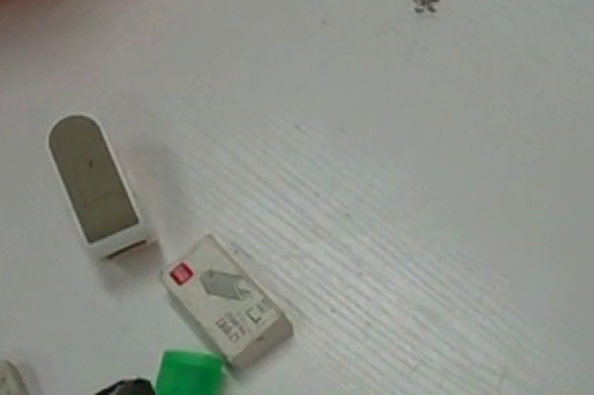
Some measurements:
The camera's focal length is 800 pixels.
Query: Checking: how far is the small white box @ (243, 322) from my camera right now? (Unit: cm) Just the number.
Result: 33.5
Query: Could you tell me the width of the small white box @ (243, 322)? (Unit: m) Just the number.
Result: 0.030
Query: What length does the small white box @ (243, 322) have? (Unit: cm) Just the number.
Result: 5.6
